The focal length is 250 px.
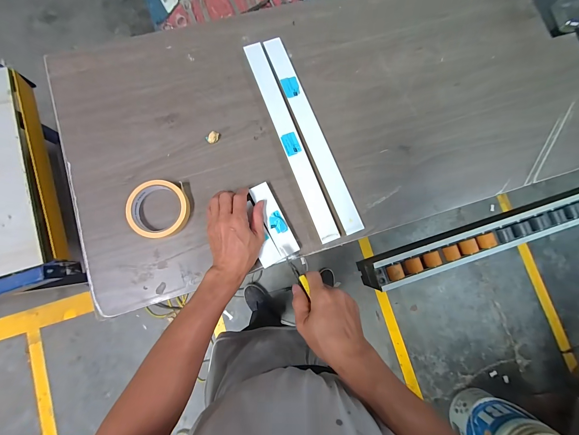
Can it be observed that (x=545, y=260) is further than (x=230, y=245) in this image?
Yes

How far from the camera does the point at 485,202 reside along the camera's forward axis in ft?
4.623

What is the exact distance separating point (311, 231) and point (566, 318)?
194.8cm

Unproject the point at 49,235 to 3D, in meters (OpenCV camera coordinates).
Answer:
(-0.691, 0.052, 0.718)

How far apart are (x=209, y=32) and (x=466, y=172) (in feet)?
1.854

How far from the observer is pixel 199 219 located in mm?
438

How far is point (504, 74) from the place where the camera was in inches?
19.63

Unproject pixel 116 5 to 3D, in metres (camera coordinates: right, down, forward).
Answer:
(-1.041, -1.270, 1.496)

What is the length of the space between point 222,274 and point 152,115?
331 mm

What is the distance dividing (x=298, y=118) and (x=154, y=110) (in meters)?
0.270

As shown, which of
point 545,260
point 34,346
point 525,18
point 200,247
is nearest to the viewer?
point 200,247

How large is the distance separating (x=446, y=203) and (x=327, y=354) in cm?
35.6

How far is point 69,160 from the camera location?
43.9 cm

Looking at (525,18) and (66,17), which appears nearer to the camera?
(525,18)

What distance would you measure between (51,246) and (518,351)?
6.874ft

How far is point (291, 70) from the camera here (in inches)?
18.54

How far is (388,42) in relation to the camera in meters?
0.494

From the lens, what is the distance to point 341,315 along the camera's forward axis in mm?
325

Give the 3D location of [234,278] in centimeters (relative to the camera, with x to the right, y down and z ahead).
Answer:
(-8.1, 9.0, 36.7)

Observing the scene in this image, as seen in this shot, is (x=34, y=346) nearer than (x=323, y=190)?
No

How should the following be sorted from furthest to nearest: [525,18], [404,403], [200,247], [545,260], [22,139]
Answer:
[545,260] → [22,139] → [525,18] → [200,247] → [404,403]

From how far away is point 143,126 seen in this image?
461mm

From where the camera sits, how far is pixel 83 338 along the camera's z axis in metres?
1.252
